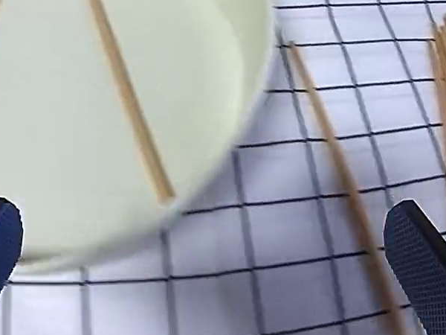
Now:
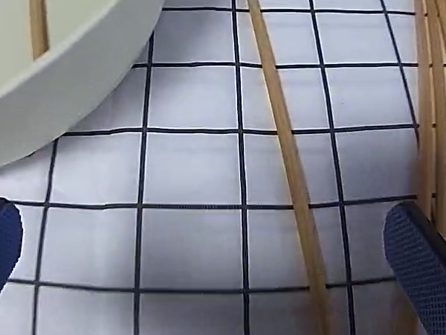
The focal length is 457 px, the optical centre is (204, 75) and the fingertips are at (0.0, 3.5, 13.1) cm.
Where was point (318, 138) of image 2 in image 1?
[376, 195]
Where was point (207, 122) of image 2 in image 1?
[292, 193]
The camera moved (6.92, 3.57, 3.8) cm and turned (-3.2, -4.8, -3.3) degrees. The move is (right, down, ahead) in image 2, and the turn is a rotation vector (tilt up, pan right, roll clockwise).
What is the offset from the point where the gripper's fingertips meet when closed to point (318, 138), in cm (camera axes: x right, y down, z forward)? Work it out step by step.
Match in image 1: (376, 195)
Lens distortion: too large to triangulate
Depth by eye ≈ 22.3 cm
Right of the camera = (x - centre x) × depth / focal length = (318 - 204) × 22.3 / 457 = 5.6 cm
Down from the camera = (y - centre y) × depth / focal length = (138 - 75) × 22.3 / 457 = 3.1 cm
From the fingertips = (right, down, depth) - fingertips = (5.6, 3.1, 22.3) - (0.0, 3.5, 13.1) = (5.6, -0.4, 9.2) cm
Between the fingers? no
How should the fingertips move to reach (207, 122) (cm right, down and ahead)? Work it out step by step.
Match in image 1: (292, 193)
Lens distortion: small
Without the rotation = (292, 193) rotated by (3.2, 4.8, 3.3) degrees = (325, 174)
Disparity in x = 325 - 207 = 118 px
Pixels from centre = 325 - 204 = 121 px
Depth = (focal length × move right - pixels from centre × move ahead) / disparity = (457 × 6.92 - 121 × 3.8) / 118 = (3162.44 - 459.8) / 118 = 2702.64 / 118 = 22.9 cm
Right of the camera = (x - centre x) × depth / focal length = (207 - 204) × 22.9 / 457 = 0.2 cm
Down from the camera = (y - centre y) × depth / focal length = (122 - 75) × 22.9 / 457 = 2.4 cm
From the fingertips = (right, down, depth) - fingertips = (0.2, 2.4, 22.9) - (0.0, 3.5, 13.1) = (0.2, -1.1, 9.8) cm
Between the fingers? no
